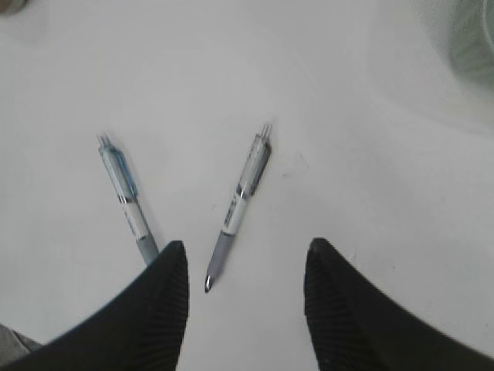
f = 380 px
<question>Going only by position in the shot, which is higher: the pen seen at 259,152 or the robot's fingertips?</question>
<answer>the pen seen at 259,152</answer>
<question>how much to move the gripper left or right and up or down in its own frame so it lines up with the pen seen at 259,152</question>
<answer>right: 1.5 centimetres; down: 3.3 centimetres</answer>
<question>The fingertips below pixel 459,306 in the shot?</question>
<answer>nope</answer>
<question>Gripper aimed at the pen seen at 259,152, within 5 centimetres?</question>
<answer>yep</answer>
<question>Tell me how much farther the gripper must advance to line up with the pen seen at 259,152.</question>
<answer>~16.8 centimetres</answer>
